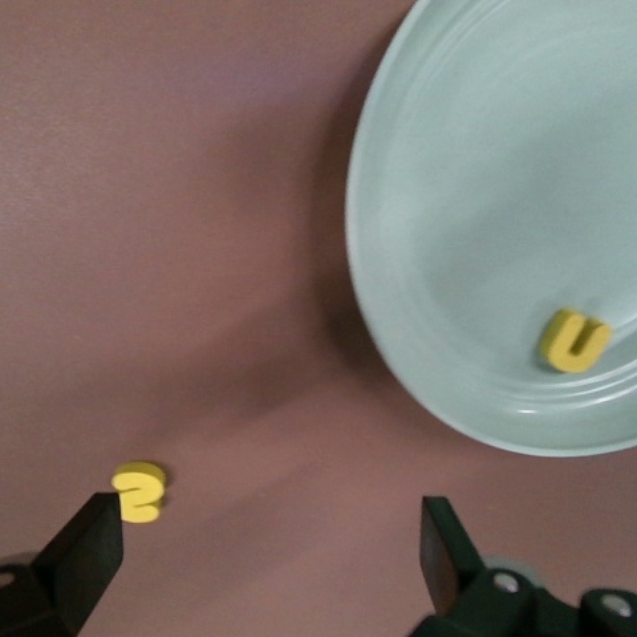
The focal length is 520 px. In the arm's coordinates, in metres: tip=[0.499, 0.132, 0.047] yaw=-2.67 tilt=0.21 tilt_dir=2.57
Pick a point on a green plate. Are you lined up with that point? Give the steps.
Green plate: pixel (506, 199)
Where the gripper would land: (269, 427)
Gap right in the picture ≈ 0.091 m
Gap up in the picture ≈ 0.092 m
Picture right, in the arm's axes = (cos(yaw), sin(yaw)) = (cos(-2.67), sin(-2.67)) = (-0.891, -0.454)
Picture up, in the arm's axes = (-sin(yaw), cos(yaw)) = (0.454, -0.891)
Move = gap right × picture right + gap up × picture up = 0.091 × (-0.891, -0.454) + 0.092 × (0.454, -0.891) = (-0.039, -0.123) m
New position = tip + move = (0.499, 0.132) + (-0.039, -0.123) = (0.460, 0.009) m
Length of the move = √((-0.039)² + (-0.123)²) = 0.129 m
Lined up (within 0.02 m)? 0.129 ≥ 0.02, so no
